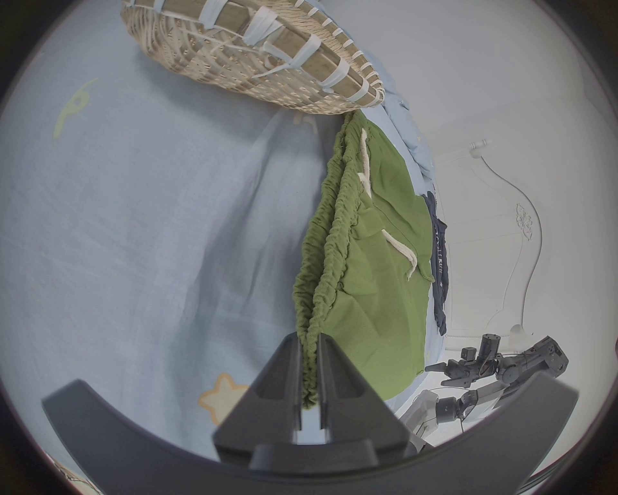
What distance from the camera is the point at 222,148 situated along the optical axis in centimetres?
9.5

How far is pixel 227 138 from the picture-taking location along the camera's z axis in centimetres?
9.7

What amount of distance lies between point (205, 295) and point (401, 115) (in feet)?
2.712

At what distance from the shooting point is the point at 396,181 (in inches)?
7.75

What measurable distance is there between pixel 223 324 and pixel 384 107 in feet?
2.470

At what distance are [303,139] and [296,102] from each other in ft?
0.183

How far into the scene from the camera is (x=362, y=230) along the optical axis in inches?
5.07

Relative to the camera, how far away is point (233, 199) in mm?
98

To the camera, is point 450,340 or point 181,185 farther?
point 450,340

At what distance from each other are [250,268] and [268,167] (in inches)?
3.02

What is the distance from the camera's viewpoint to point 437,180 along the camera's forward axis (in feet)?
3.325

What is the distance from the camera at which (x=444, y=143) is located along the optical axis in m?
1.134

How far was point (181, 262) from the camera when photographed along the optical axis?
0.074 meters

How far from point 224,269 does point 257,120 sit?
4.74 inches

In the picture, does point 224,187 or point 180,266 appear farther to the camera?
point 224,187

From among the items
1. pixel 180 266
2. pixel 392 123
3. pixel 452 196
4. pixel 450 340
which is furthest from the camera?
pixel 452 196

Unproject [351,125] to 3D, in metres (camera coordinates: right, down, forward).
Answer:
(0.044, -0.126, 0.147)

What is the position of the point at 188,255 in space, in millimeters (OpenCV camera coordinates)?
(-64, 4, 77)

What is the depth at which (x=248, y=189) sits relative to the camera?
0.106m

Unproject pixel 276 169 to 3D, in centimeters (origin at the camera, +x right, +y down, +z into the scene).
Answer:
(-2.6, -6.2, 12.3)

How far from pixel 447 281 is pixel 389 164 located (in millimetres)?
767

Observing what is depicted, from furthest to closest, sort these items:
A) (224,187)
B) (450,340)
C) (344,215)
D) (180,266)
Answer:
(450,340)
(344,215)
(224,187)
(180,266)

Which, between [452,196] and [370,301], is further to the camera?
[452,196]
